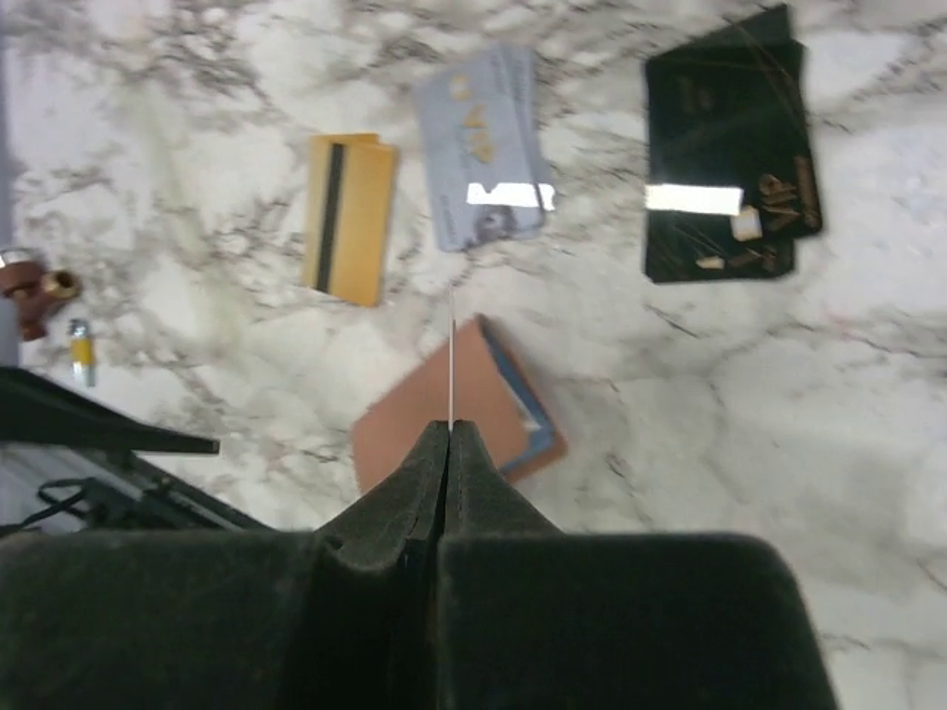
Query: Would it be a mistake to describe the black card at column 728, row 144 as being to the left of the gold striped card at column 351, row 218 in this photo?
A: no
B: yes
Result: B
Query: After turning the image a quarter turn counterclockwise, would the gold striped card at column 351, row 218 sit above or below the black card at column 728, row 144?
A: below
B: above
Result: A
